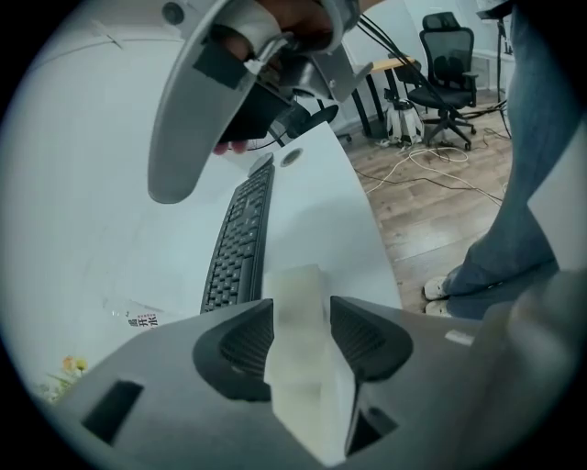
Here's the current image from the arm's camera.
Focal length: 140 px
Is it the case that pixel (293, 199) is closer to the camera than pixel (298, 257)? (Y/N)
N.
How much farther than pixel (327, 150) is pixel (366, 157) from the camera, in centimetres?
96.1 centimeters farther.
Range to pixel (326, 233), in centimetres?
Approximately 15.7 centimeters.
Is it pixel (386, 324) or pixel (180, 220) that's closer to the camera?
Pixel (386, 324) sits closer.
